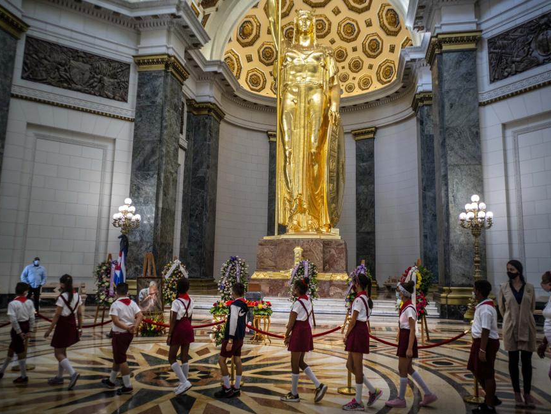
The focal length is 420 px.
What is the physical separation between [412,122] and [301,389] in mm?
14686

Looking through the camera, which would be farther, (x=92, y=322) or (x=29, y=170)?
(x=29, y=170)

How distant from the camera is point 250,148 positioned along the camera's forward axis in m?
19.2

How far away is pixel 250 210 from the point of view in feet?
61.9

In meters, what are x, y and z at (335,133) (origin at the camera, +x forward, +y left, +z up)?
(13.52, -1.91, 2.35)

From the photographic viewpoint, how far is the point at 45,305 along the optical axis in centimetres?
1164

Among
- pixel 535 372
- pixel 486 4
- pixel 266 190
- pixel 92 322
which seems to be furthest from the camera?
pixel 266 190

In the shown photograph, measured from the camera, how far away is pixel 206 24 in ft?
53.3

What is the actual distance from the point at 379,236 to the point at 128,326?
14699 mm

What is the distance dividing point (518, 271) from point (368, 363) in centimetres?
251

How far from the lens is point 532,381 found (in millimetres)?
5031

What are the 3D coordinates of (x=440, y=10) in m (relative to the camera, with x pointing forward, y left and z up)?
(11.21, -4.41, 5.22)

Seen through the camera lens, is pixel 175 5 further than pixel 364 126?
No

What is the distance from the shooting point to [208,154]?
1633 cm

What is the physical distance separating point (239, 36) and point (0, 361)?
16237mm

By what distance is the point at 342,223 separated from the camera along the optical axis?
18.8 metres

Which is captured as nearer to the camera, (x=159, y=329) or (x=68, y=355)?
(x=68, y=355)

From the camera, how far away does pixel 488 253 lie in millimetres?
10320

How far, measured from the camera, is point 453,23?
1108 centimetres

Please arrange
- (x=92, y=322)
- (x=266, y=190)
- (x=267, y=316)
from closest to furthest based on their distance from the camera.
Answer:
(x=267, y=316) < (x=92, y=322) < (x=266, y=190)

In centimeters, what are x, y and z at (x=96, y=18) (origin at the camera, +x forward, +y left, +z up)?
(1274, 534, 562)

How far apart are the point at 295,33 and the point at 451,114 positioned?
20.6ft

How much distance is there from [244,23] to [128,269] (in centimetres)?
1206
